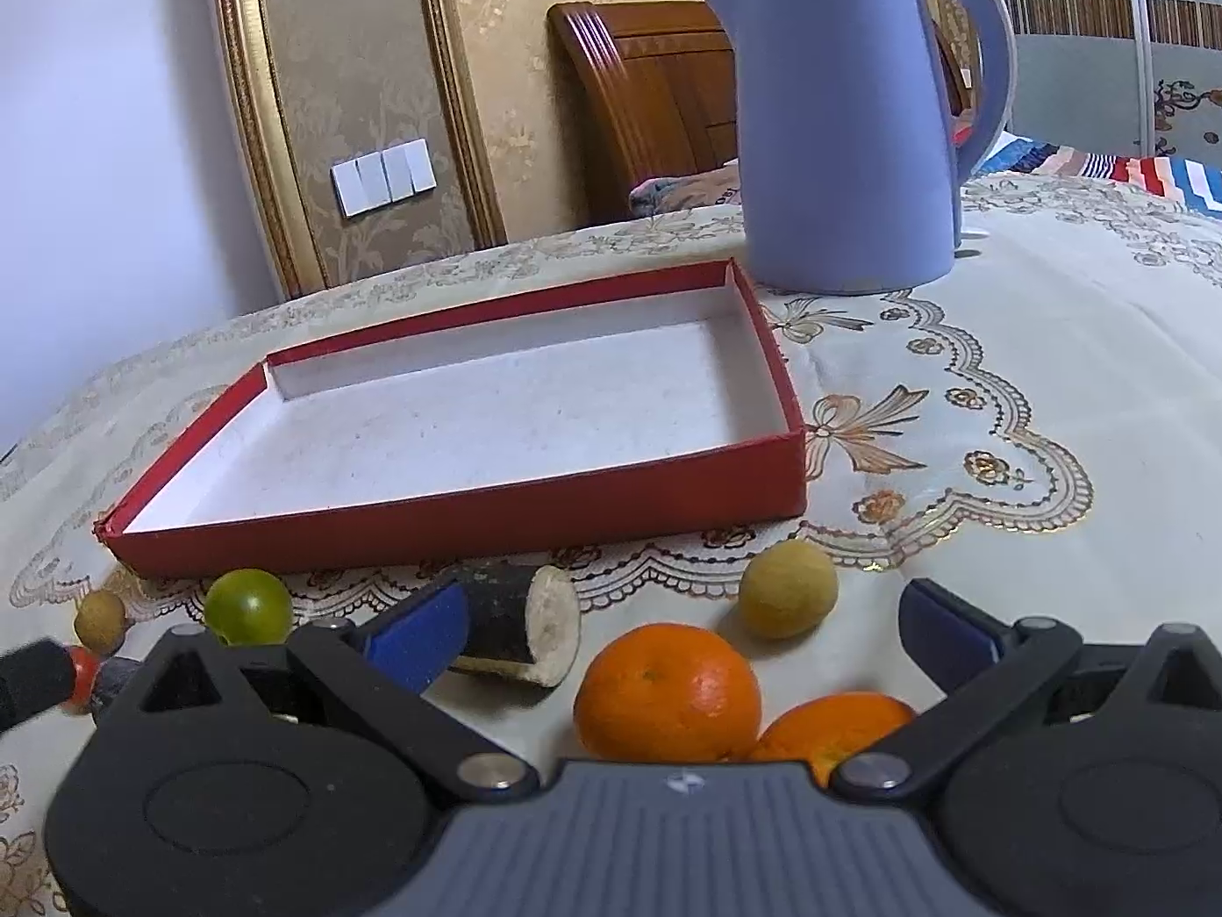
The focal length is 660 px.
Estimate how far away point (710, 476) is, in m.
0.209
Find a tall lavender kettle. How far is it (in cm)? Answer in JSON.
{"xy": [841, 113], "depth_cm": 35.9}
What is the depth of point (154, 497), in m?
0.263
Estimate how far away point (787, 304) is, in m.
0.394
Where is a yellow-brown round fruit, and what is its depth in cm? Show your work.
Position in the image: (787, 588)
Opposite edges: (737, 615), (836, 569)
Apparent size = √((836 − 737)² + (615 − 569)²) = 109 px
Actual size ≈ 3.0 cm
Depth = focal length × actual size / apparent size = 660 × 3.0 / 109 = 18.2 cm
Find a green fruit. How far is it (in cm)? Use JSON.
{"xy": [247, 605], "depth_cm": 18.2}
